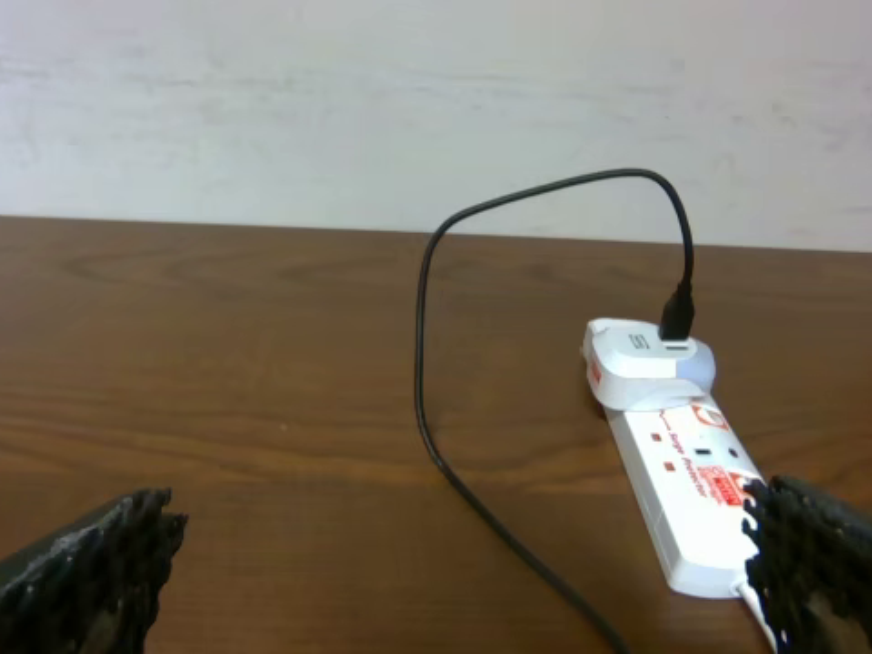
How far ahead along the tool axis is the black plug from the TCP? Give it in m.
0.247m
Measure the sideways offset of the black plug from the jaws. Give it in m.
Right 0.134m
